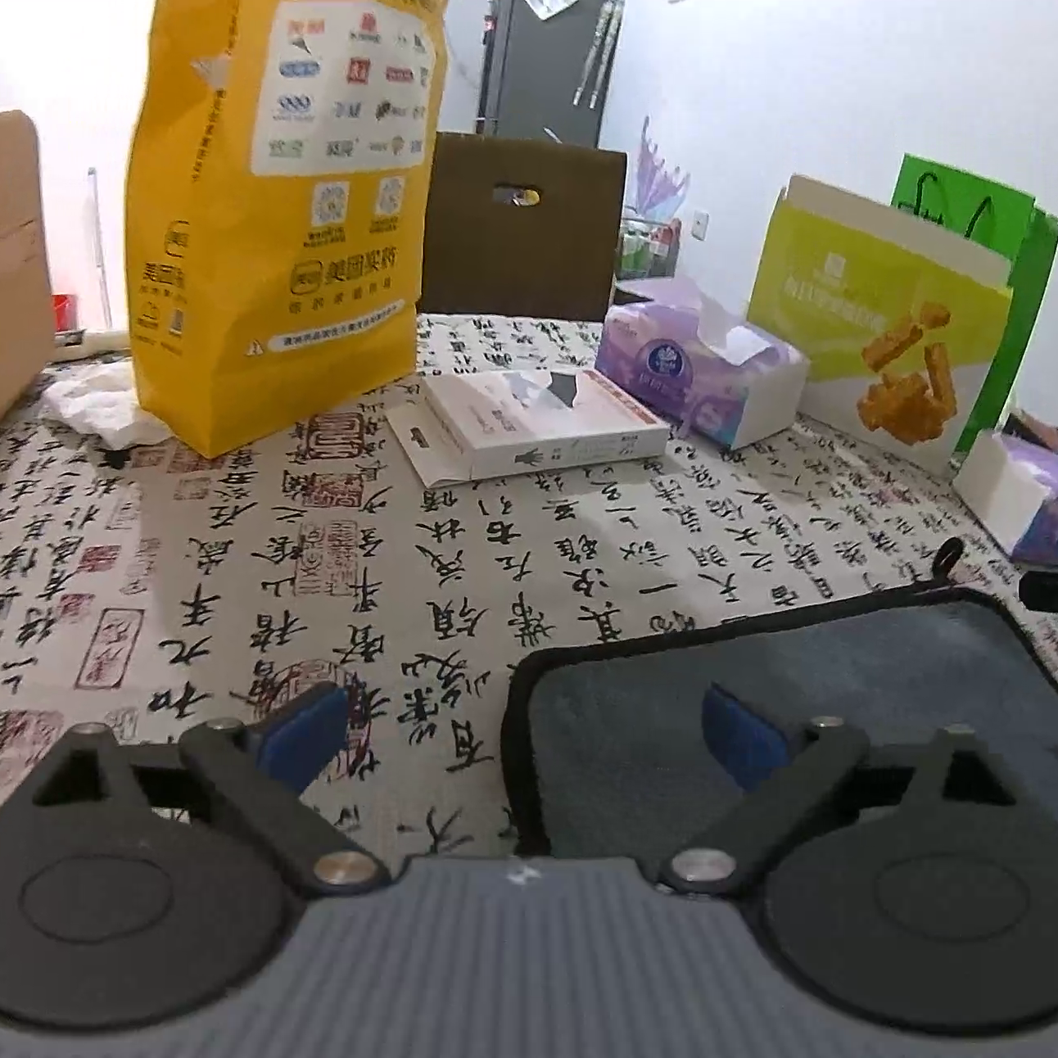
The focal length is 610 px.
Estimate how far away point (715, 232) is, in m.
1.635
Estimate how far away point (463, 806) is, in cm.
18.5
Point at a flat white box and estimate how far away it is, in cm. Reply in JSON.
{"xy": [538, 424], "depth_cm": 34.3}
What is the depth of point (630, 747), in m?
0.196
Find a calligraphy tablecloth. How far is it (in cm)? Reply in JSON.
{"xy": [365, 551], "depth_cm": 27.6}
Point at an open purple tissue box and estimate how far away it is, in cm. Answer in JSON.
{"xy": [702, 371], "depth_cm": 38.5}
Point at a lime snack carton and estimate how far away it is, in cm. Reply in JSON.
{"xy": [890, 338], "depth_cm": 40.2}
